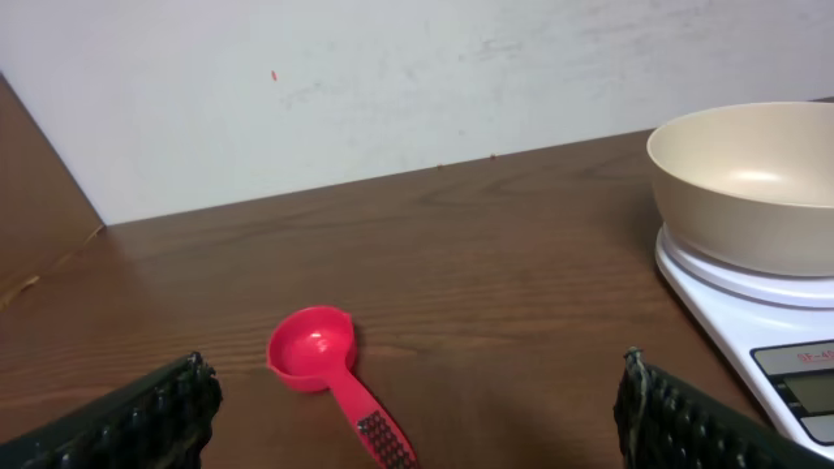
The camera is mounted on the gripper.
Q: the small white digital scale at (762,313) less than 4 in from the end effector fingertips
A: no
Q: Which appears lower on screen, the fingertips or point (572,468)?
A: point (572,468)
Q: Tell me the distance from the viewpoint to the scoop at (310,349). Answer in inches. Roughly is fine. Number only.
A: 13
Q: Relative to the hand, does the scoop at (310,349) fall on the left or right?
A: left
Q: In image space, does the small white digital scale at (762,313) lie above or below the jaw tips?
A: above
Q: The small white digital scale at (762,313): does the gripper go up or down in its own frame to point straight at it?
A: down
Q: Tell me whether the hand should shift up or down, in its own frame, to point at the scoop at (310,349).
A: down
